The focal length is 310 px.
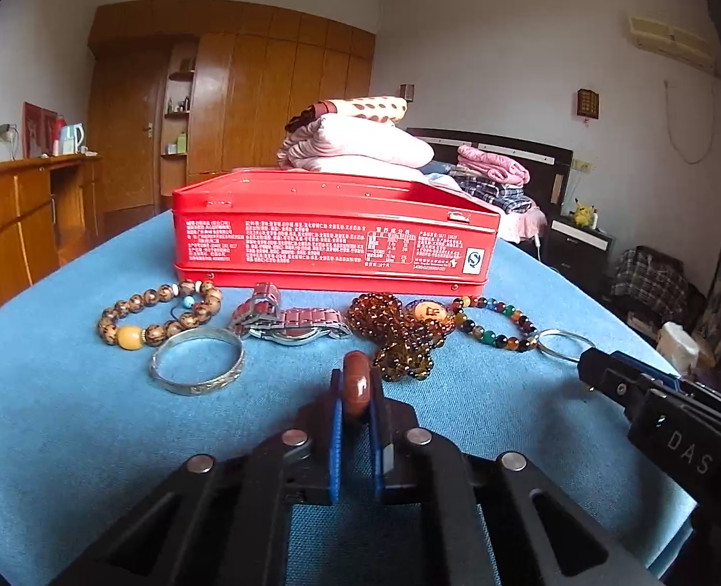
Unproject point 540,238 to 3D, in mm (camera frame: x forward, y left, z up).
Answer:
(1965, -1322, 407)

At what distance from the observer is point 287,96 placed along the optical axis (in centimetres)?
301.5

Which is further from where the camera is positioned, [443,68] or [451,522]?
[443,68]

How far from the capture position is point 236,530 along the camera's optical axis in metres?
0.041

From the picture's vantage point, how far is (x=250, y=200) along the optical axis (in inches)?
7.19

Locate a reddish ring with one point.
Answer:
[357, 383]

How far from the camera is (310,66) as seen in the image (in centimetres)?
297.5

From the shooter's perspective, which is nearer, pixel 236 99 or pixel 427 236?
pixel 427 236

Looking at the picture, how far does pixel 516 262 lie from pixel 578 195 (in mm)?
2342

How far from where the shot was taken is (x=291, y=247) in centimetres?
19.9

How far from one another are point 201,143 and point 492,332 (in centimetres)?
350.2

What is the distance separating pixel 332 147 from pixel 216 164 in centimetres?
243.7

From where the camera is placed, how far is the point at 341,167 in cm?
121.2

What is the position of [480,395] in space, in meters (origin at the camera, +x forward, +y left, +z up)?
(0.133, -0.057, -0.048)

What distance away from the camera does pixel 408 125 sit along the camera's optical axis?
318.6 cm

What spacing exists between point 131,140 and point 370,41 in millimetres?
3328

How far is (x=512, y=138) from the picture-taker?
2.246 m
